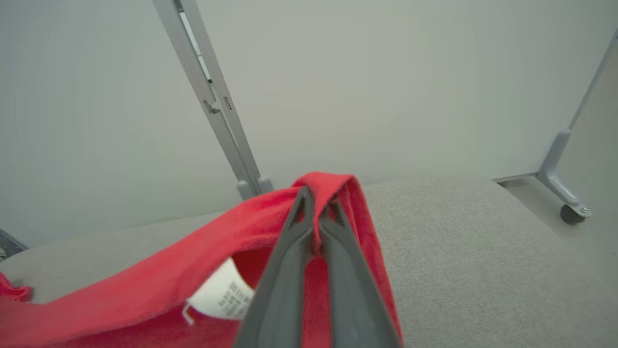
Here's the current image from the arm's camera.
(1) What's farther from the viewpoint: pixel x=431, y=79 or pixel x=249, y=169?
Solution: Pixel x=249, y=169.
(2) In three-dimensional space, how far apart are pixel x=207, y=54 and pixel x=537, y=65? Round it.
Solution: 0.80 m.
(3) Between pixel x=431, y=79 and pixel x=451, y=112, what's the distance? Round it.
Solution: 0.12 m.
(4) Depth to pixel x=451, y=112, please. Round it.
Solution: 0.64 m.
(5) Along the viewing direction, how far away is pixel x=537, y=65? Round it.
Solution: 0.57 m.
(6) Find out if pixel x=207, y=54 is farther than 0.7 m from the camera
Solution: No.
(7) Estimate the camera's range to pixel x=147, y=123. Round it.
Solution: 0.61 m.
